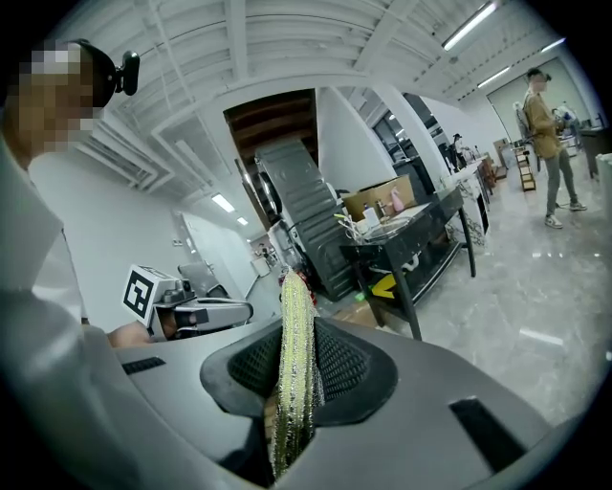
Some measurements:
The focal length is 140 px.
In this picture, how far from the camera is pixel [190, 322] in m? Reply in plain English.
About 0.15 meters from the camera.

Compute the norm of the vector from pixel [190, 322] to pixel [300, 232]. Measure in m. Reply in plain English.
About 1.17 meters apart.

Give the depth of pixel [201, 285] relative to the camera. Measure in m. Reply in plain English.
1.44 meters, roughly.

Depth of pixel [190, 189] from the viewer in m? Reply in plain English.
Looks like 2.01 meters.

From the camera, how far is pixel [186, 216] in m? Reply in plain English.
2.06 meters from the camera.

Give me the range from the camera to pixel [212, 257]. Measure in m. Reply in plain English.
2.40 meters.

what's the real distance pixel [201, 285] to pixel [190, 189]
Measure in m. Reply in plain English.
My estimate is 1.72 meters.

